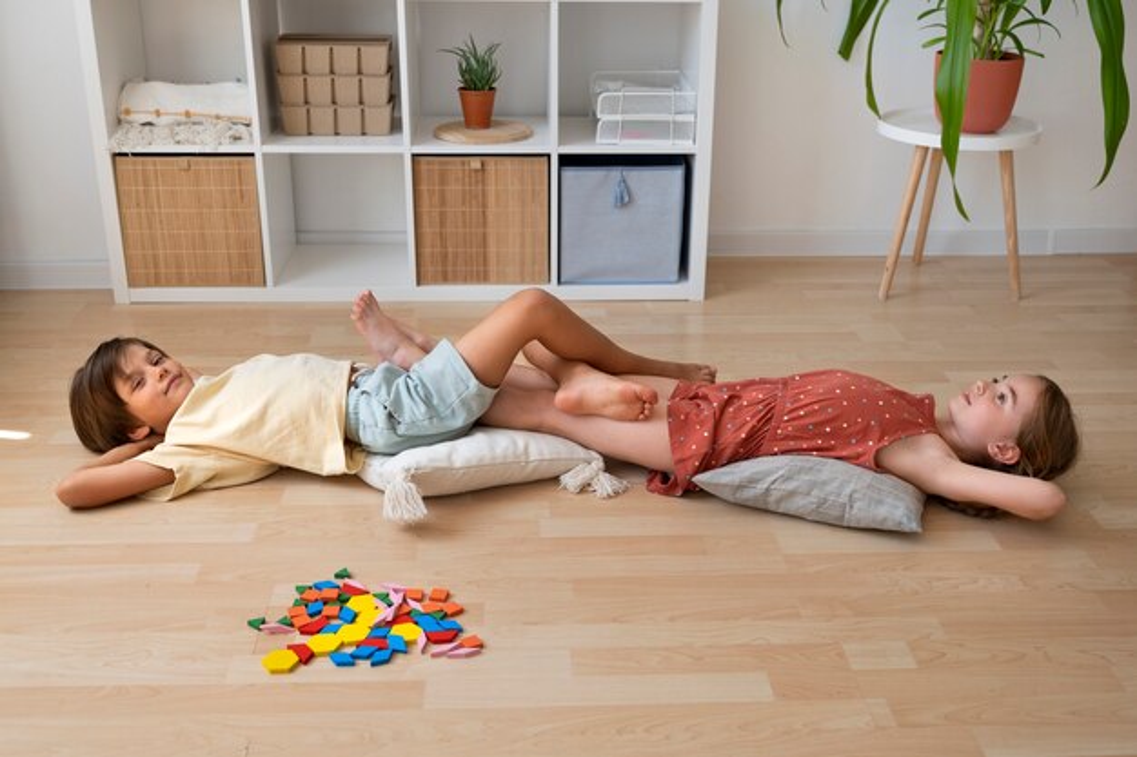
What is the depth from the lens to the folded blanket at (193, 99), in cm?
287.3
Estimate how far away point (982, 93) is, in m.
2.756
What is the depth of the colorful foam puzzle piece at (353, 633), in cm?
167.3
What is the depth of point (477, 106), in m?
2.925
